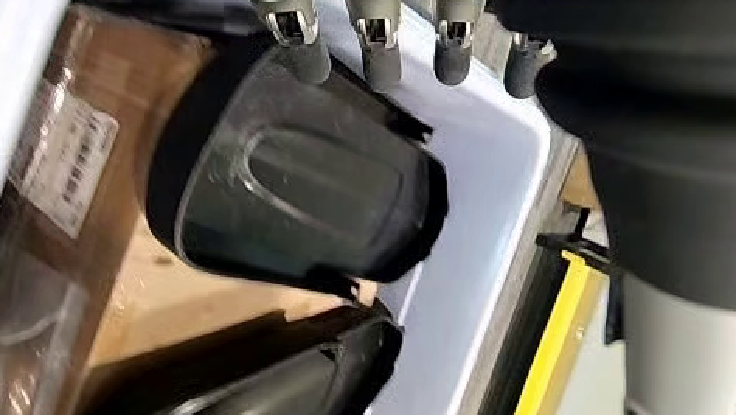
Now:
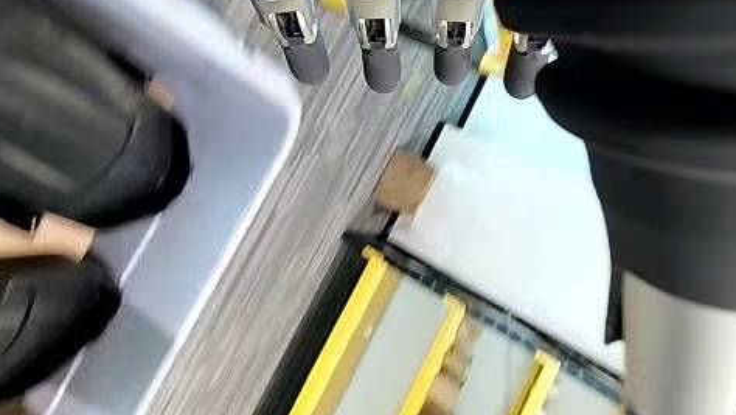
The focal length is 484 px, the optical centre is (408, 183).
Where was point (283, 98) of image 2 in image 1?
[537, 124]
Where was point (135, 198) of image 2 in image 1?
[405, 243]
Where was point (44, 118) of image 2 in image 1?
[340, 188]
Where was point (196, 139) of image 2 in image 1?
[451, 176]
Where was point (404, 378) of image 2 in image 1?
hidden
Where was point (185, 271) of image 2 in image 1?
[456, 310]
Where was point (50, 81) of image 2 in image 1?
[344, 154]
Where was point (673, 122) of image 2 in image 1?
on the gripper
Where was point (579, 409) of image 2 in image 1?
out of view
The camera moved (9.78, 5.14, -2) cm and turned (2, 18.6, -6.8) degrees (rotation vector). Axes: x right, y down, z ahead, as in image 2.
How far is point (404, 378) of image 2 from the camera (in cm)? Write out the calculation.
Same point in image 1: hidden, so can't triangulate
Depth ≈ 145.7 cm
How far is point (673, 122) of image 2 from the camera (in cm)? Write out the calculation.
Same point in image 1: it moves with the camera, so can't triangulate
Depth ≈ 5.2 cm
